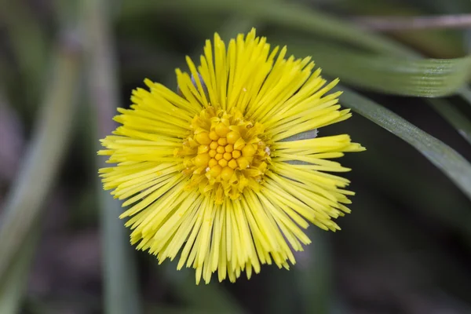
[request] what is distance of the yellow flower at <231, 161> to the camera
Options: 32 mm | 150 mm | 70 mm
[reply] 70 mm
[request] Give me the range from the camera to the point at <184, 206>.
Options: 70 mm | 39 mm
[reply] 70 mm
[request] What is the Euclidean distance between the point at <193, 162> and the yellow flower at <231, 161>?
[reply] 4 mm
